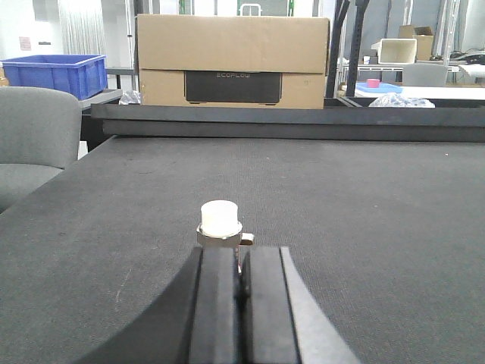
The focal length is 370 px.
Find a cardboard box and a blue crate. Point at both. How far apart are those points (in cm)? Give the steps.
Cardboard box: pixel (199, 61), depth ≈ 89.4 cm
Blue crate: pixel (78, 75), depth ≈ 131.6 cm
Offset across the image ≈ 46.6 cm
Depth offset = 131.6 − 89.4 = 42.2 cm
Straight-line distance = √(offset across the image² + depth offset²) = √(46.6² + 42.2²) = 62.9 cm
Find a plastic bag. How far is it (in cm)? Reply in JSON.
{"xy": [389, 100], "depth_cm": 116.9}
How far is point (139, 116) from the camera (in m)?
0.902
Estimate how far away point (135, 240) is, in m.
0.458
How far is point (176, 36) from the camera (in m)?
0.896
